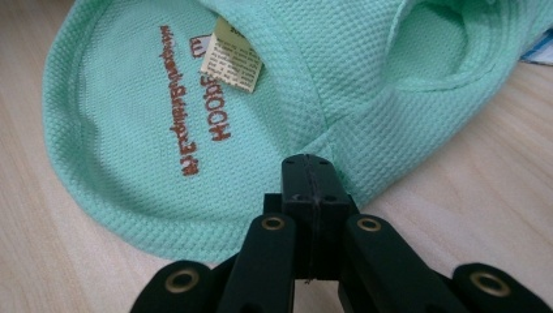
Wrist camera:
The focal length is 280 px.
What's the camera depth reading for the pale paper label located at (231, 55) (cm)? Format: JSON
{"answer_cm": 12.0}
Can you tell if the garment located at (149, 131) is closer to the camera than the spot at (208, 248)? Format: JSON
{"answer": false}
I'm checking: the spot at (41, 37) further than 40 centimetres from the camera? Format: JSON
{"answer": false}
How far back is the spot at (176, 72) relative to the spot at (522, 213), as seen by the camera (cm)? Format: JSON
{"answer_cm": 3.4}
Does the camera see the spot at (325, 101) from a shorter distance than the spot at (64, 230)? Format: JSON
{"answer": true}
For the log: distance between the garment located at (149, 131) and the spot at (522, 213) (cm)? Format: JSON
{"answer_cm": 15.0}
